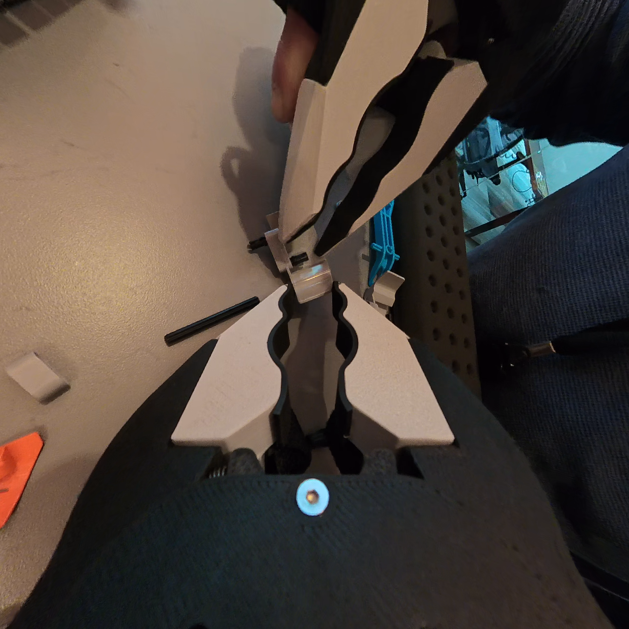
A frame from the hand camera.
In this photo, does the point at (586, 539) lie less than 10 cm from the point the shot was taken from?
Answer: no
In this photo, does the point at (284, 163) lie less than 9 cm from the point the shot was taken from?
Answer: no
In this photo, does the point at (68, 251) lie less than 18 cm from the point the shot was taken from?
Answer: yes
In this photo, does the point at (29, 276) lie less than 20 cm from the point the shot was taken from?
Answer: yes
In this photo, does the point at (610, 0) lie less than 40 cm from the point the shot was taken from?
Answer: yes
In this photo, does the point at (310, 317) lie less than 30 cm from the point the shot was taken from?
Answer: yes
